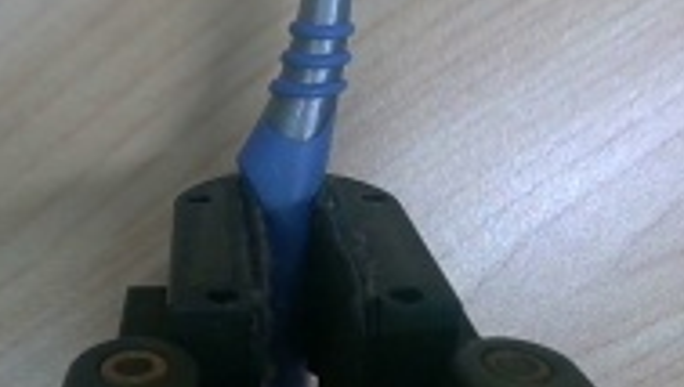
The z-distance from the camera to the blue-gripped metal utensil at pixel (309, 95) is 9.1 cm.
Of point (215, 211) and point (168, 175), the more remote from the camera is point (168, 175).
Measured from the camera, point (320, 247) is 9.4 cm away.
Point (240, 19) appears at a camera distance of 11.5 cm.
